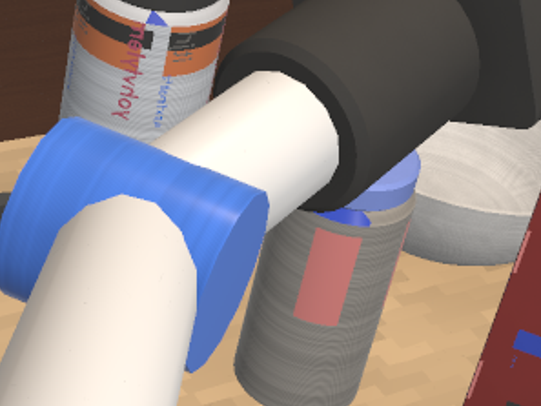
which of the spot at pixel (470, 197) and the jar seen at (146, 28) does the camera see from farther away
The spot at pixel (470, 197).
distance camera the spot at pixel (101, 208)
About 41.9 cm.
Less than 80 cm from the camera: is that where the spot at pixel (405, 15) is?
Yes.
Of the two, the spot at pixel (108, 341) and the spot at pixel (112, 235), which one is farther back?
The spot at pixel (112, 235).
